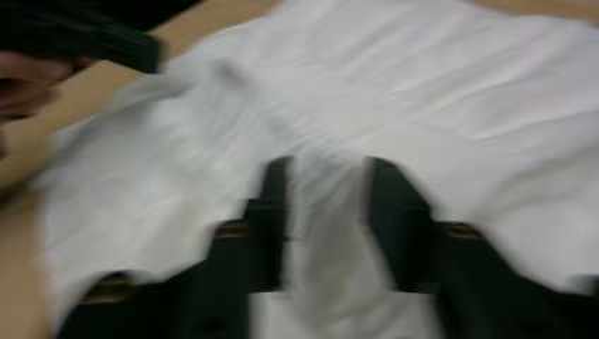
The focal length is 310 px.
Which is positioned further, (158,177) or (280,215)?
(158,177)

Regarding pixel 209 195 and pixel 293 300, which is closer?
pixel 293 300

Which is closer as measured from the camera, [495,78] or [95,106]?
[495,78]

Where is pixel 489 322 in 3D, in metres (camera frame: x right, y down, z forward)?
(0.030, 0.024, 0.048)

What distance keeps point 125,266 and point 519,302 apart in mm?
227

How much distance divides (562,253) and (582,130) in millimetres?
98

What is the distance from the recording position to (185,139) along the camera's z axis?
0.283 metres

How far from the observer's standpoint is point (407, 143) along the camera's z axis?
0.230 meters

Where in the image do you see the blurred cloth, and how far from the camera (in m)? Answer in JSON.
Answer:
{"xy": [452, 91], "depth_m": 0.260}

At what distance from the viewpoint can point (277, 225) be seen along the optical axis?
3.09 inches

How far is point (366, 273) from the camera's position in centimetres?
16.8

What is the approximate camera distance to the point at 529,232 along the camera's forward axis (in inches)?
6.69

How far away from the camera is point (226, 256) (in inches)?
2.49

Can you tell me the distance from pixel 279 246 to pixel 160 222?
177 millimetres

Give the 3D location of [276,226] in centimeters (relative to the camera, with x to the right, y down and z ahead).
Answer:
(-0.6, 1.5, 7.8)

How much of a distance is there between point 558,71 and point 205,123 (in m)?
0.306

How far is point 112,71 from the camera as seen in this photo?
42.8cm

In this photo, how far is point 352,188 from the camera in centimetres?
20.1
